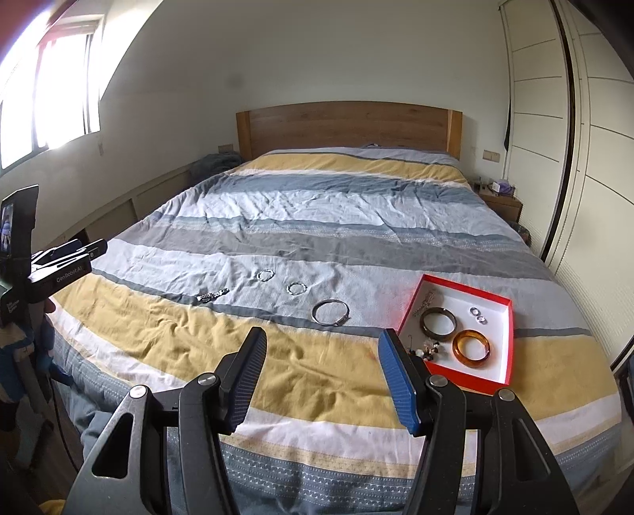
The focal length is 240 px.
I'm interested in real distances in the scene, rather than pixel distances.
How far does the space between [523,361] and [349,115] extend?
1907 millimetres

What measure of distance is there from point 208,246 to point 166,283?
0.646 ft

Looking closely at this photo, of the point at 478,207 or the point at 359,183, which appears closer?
the point at 478,207

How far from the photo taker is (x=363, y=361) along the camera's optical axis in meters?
0.364

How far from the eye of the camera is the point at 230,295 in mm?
504

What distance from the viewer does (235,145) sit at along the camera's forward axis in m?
1.965

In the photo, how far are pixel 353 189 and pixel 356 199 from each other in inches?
5.78

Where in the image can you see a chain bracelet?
(213,295)

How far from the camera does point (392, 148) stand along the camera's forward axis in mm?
1586

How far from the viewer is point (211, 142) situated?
196.6 centimetres

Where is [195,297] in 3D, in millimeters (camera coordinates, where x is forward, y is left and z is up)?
(498, 288, -63)

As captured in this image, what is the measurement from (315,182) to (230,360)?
125.4 cm

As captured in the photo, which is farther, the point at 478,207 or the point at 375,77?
the point at 375,77

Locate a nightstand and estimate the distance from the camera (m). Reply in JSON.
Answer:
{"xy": [501, 202], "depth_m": 1.418}

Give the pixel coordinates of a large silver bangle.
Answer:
(331,312)

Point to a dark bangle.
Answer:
[438, 318]

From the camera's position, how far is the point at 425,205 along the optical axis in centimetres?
94.2

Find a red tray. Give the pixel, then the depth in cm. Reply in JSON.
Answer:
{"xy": [509, 345], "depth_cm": 31.5}

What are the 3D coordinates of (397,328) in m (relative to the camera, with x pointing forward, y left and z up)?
(0.417, -0.134, -0.105)

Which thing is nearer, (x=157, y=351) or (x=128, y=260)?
(x=157, y=351)

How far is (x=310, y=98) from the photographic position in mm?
1635

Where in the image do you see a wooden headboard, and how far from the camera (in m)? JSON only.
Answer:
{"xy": [349, 127], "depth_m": 1.675}

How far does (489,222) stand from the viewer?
793 millimetres
